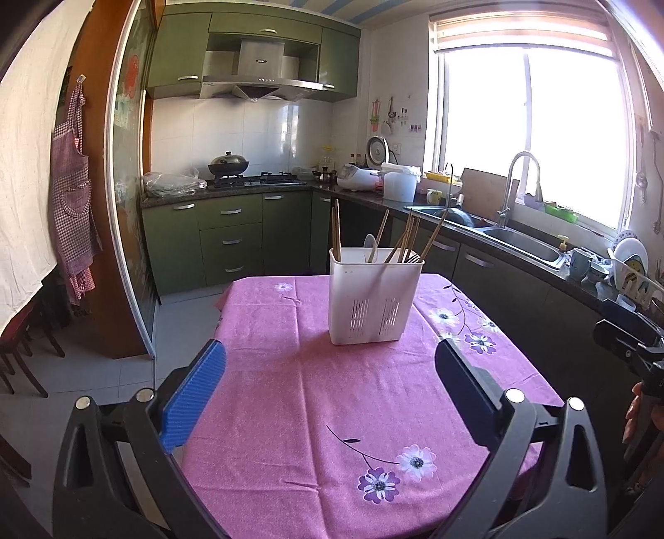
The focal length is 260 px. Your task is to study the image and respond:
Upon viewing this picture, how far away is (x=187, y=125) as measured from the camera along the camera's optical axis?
1.62 meters

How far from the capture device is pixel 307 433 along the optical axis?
10.62 inches

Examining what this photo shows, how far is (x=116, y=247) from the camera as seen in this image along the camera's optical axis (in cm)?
86.1

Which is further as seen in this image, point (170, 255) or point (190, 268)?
point (190, 268)

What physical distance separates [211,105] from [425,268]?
2.07m

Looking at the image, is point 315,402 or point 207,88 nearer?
point 315,402

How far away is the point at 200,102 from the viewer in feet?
5.21

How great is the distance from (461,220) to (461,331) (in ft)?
2.69

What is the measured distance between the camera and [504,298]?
754 mm

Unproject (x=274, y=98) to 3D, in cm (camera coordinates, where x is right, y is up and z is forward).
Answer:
(-49.1, 156.5, 187.8)

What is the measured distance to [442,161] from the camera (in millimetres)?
1598

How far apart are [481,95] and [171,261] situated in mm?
2416

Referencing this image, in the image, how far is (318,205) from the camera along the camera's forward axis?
1850 millimetres

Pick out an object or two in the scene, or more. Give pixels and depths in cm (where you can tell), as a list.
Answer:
- wok [228,164]: 161.5 cm
- pink flowered tablecloth [315,398]: 32.3 cm
- spoon [371,245]
- white slotted utensil holder [373,297]: 38.9 cm
- sink [523,245]

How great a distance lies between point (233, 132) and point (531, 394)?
241.3cm

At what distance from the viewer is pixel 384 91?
168.3 centimetres

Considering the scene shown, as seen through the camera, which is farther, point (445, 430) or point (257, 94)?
point (257, 94)

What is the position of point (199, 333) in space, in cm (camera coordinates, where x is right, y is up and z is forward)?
(-81.3, -39.1, 142.3)
